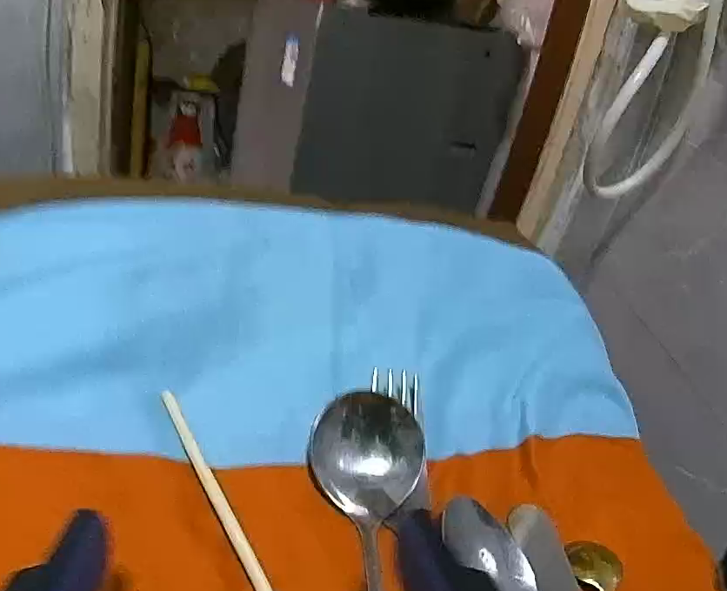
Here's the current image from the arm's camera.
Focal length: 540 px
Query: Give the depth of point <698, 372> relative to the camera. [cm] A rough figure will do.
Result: 68
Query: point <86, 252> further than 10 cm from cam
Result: Yes
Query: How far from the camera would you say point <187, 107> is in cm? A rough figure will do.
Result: 151
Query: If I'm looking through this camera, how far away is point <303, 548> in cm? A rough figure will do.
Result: 15
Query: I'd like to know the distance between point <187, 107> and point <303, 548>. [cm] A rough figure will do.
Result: 159
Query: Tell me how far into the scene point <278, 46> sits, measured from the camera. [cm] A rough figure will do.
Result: 110
